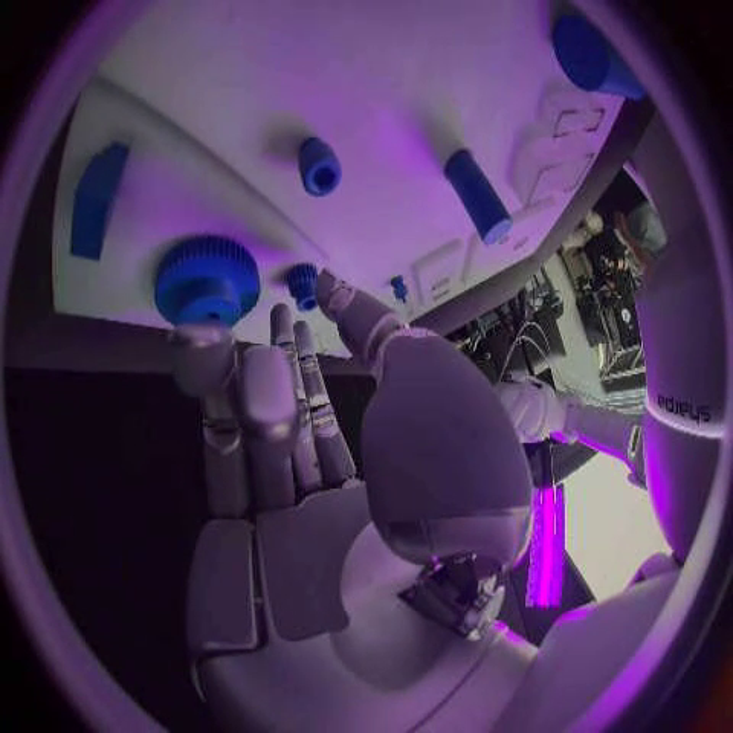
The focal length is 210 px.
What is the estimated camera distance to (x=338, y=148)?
62 mm

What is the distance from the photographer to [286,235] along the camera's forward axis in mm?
99

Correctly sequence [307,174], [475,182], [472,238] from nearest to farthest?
[307,174]
[475,182]
[472,238]

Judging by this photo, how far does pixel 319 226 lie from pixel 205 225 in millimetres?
58

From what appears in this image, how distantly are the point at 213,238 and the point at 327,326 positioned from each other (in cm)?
15.1

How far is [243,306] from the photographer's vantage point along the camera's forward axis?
11.3 centimetres

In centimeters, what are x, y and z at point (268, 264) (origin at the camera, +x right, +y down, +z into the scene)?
(-5.6, -5.0, 11.2)

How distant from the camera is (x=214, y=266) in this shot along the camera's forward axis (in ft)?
0.260

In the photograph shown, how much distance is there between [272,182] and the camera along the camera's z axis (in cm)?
6.4

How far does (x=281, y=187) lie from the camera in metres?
0.068

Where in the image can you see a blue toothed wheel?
(206, 277)

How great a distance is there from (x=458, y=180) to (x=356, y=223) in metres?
0.058

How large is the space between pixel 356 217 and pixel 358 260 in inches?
1.61

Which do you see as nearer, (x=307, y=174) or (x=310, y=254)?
(x=307, y=174)

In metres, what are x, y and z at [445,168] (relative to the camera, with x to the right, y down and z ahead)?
(0.044, -0.084, 0.083)

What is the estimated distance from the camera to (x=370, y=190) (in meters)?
0.088

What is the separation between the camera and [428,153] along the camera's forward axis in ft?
0.242

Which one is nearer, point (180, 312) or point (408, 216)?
point (180, 312)
